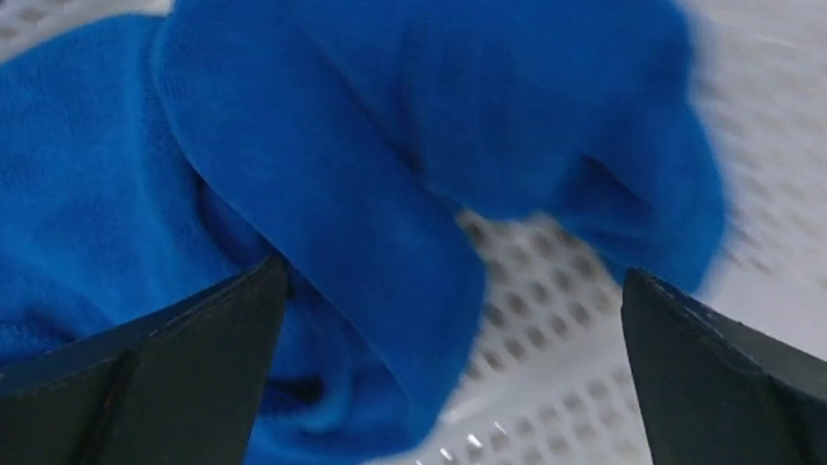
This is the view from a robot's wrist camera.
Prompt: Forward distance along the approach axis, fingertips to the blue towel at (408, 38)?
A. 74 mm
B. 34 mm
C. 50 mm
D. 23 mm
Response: C.

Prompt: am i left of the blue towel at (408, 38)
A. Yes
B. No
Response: B.

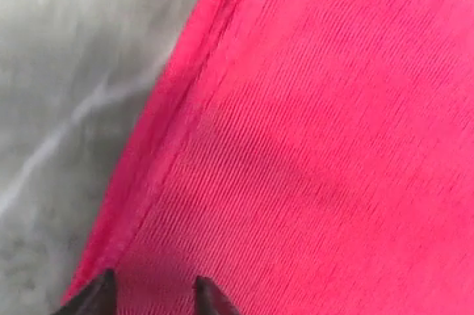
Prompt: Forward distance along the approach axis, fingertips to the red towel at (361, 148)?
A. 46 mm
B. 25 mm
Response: A.

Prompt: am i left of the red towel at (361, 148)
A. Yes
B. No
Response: A.

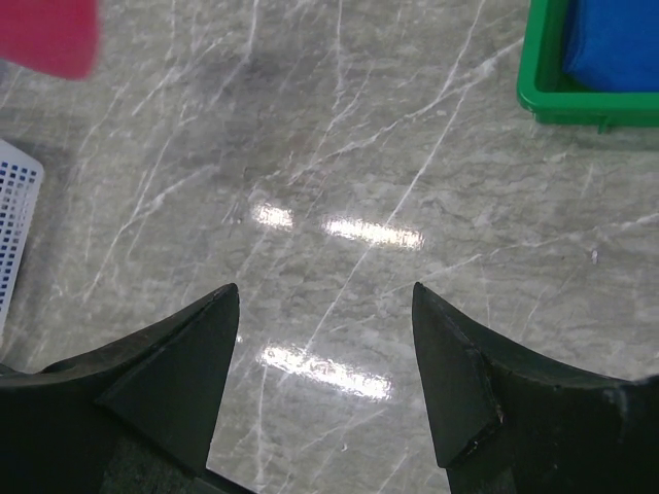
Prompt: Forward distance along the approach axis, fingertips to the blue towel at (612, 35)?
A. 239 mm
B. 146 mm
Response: A.

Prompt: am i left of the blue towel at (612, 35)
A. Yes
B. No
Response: A.

